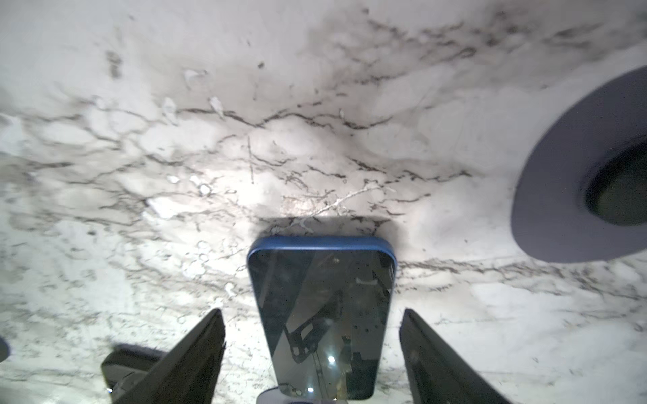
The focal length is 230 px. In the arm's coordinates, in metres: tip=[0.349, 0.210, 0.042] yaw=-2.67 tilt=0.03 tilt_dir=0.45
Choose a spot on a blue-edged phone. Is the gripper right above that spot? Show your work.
Blue-edged phone: pixel (322, 280)
Spot straight below the gripper: (318, 280)
Offset right in the picture ≈ 0.002 m
Offset up in the picture ≈ 0.000 m
Picture right, in the arm's axes = (cos(yaw), sin(yaw)) = (cos(-2.67), sin(-2.67)) = (-0.891, -0.454)
Picture up, in the arm's axes = (-sin(yaw), cos(yaw)) = (0.454, -0.891)
Move = offset right × picture right + offset up × picture up = 0.002 × (-0.891, -0.454) + 0.000 × (0.454, -0.891) = (-0.002, -0.001) m
Target = tip + move = (0.349, 0.210) + (-0.002, -0.001) = (0.347, 0.209) m
Length of the move = √((-0.002)² + (-0.001)²) = 0.002 m
Lined up (within 0.02 m)? 0.002 < 0.02, so yes
